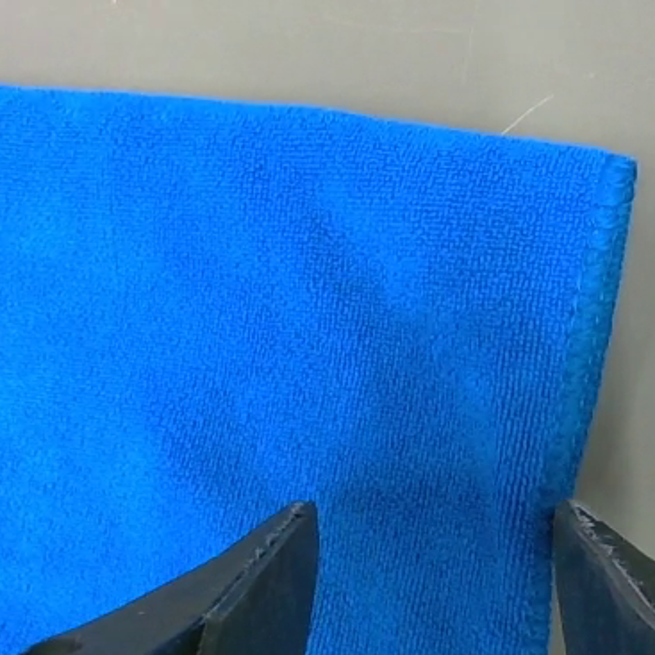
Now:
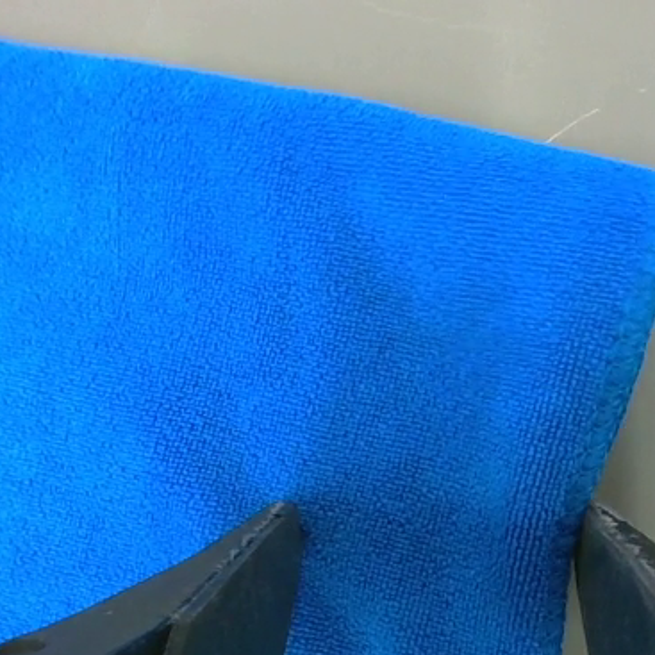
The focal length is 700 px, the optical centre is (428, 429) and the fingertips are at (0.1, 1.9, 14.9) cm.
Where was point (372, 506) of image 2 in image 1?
[365, 484]
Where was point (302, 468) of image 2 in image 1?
[297, 452]
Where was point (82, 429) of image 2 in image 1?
[96, 433]
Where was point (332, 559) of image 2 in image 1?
[334, 539]
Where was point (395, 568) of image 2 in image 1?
[391, 542]
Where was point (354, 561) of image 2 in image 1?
[354, 539]
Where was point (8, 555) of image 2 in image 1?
[38, 554]
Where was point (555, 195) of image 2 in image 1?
[504, 183]
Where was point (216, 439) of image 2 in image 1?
[216, 434]
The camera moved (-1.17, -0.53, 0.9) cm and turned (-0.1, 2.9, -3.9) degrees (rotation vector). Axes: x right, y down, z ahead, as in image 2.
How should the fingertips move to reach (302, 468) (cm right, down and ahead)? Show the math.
In image 1: (297, 452)
Lens distortion: small
With the camera's turn undone = (297, 452) rotated by (0.1, -2.9, 3.9) degrees = (259, 441)
Shift in x = 259 − 302 = -43 px
Pixels from centre = 259 − 428 = -169 px
Depth = (focal length × move right − pixels from centre × move ahead) / shift = (700 × (-1.17) − (-169) × 0.9) / (-43) = (-819 − (-152.1)) / (-43) = -666.9 / (-43) = 15.5 cm
Right of the camera = (x − centre x) × depth / focal length = (302 − 428) × 15.5 / 700 = -2.8 cm
Down from the camera = (y − centre y) × depth / focal length = (468 − 429) × 15.5 / 700 = 0.9 cm
From the fingertips = (right, down, depth) − fingertips = (-2.8, 0.9, 15.5) − (0.1, 1.9, 14.9) = (-2.9, -1.0, 0.6) cm
If I closed now, would that point be between the fingertips? maybe
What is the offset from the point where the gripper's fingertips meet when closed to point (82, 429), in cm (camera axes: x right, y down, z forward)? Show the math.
In image 1: (96, 433)
Lens distortion: small
With the camera's turn undone = (96, 433) rotated by (0.1, -2.9, 3.9) degrees = (52, 407)
Shift in x = 52 − 82 = -30 px
Pixels from centre = 52 − 428 = -376 px
Depth = (focal length × move right − pixels from centre × move ahead) / shift = (700 × (-1.17) − (-376) × 0.9) / (-30) = (-819 − (-338.4)) / (-30) = -480.6 / (-30) = 16.0 cm
Right of the camera = (x − centre x) × depth / focal length = (82 − 428) × 16.0 / 700 = -7.9 cm
Down from the camera = (y − centre y) × depth / focal length = (429 − 429) × 16.0 / 700 = 0.0 cm
From the fingertips = (right, down, depth) − fingertips = (-7.9, 0.0, 16.0) − (0.1, 1.9, 14.9) = (-8.0, -1.9, 1.1) cm
If I closed now, would that point be between the fingertips? no
